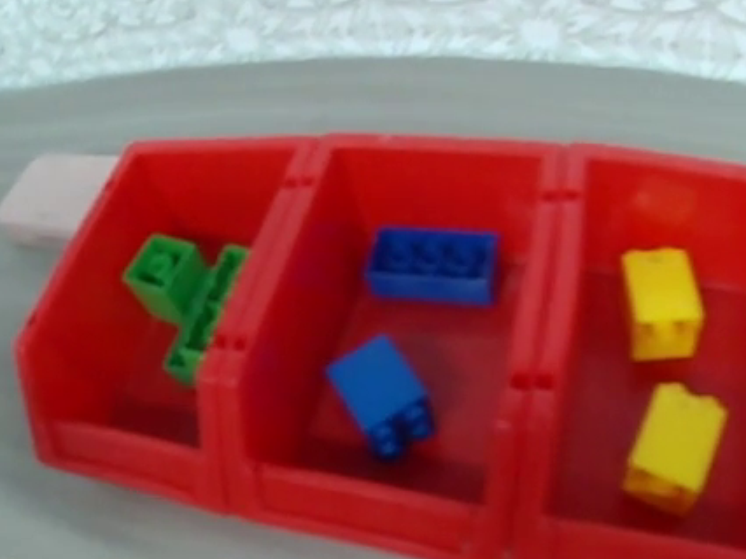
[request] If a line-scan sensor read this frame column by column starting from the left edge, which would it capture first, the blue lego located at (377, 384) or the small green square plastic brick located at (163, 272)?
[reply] the small green square plastic brick
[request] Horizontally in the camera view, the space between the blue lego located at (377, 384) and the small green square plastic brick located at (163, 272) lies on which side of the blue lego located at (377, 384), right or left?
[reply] left
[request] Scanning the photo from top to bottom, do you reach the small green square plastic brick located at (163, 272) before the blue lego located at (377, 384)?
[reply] yes
